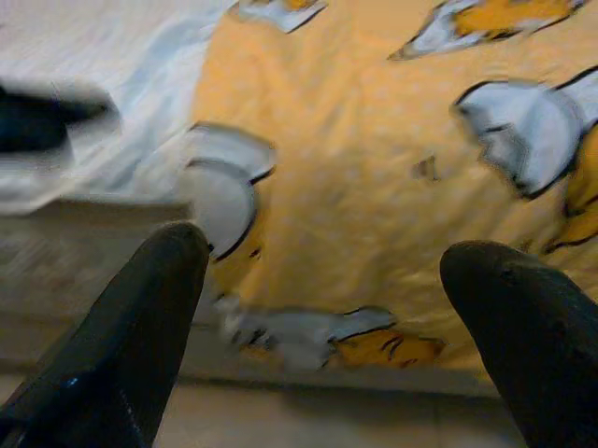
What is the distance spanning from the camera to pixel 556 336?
0.209 ft

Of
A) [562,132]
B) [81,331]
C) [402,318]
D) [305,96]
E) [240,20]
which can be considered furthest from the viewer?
[240,20]

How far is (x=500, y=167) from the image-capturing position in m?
0.345

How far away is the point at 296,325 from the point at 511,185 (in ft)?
0.960

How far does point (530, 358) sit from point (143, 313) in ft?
0.233

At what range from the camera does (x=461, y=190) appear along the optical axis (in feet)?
1.178

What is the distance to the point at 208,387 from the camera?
0.856 metres

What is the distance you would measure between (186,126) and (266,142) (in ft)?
0.363

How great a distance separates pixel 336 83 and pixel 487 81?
0.149 metres

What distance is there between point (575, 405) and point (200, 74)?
1.656ft

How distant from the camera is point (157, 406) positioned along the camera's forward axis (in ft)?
0.231

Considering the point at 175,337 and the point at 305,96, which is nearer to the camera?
the point at 175,337

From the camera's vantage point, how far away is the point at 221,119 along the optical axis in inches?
16.51

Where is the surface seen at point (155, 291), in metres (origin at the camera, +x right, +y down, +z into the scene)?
(-0.027, 0.013, 0.070)

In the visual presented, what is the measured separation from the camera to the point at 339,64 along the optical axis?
16.93 inches

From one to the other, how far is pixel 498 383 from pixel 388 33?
47.3cm

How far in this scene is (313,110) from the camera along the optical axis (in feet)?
1.278

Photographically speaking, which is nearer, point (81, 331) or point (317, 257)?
point (81, 331)

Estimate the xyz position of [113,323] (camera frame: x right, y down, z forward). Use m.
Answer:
(-0.030, 0.017, 0.062)

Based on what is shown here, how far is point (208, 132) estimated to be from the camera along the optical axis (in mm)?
418

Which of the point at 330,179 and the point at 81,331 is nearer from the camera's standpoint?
the point at 81,331

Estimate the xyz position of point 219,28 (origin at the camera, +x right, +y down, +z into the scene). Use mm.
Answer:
(-116, -280, 548)

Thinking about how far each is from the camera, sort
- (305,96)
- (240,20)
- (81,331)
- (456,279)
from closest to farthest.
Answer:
(81,331) → (456,279) → (305,96) → (240,20)
